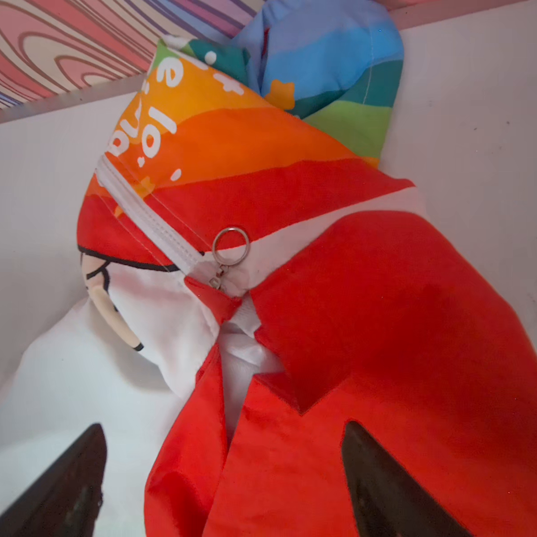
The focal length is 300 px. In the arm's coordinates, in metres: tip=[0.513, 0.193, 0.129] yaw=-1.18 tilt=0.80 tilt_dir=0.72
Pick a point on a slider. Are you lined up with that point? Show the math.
Slider: at (219, 279)
Where the gripper would land if lowered vertically: (279, 404)
Error right in the picture ~ -0.026 m
Error up in the picture ~ 0.065 m
Picture right, in the arm's axes = (cos(yaw), sin(yaw)) = (cos(-1.18), sin(-1.18)) = (0.381, -0.925)
Picture up, in the arm's axes = (-sin(yaw), cos(yaw)) = (0.925, 0.381)
Move = error right * picture right + error up * picture up = -0.026 * (0.381, -0.925) + 0.065 * (0.925, 0.381) = (0.050, 0.049) m
Target = tip + move = (0.513, 0.193) + (0.050, 0.049) = (0.563, 0.242) m
Length of the move = sqrt(0.050**2 + 0.049**2) = 0.070 m
Lined up (within 0.02 m)? 0.070 >= 0.02, so no
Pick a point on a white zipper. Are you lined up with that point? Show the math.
White zipper: at (151, 219)
Where the gripper would land if lowered vertically: (279, 404)
Error right in the picture ~ -0.073 m
Error up in the picture ~ 0.105 m
Picture right, in the arm's axes = (cos(yaw), sin(yaw)) = (cos(-1.18), sin(-1.18)) = (0.381, -0.925)
Picture up, in the arm's axes = (-sin(yaw), cos(yaw)) = (0.925, 0.381)
Move = error right * picture right + error up * picture up = -0.073 * (0.381, -0.925) + 0.105 * (0.925, 0.381) = (0.069, 0.108) m
Target = tip + move = (0.513, 0.193) + (0.069, 0.108) = (0.582, 0.301) m
Length of the move = sqrt(0.069**2 + 0.108**2) = 0.128 m
Lined up (within 0.02 m)? 0.128 >= 0.02, so no
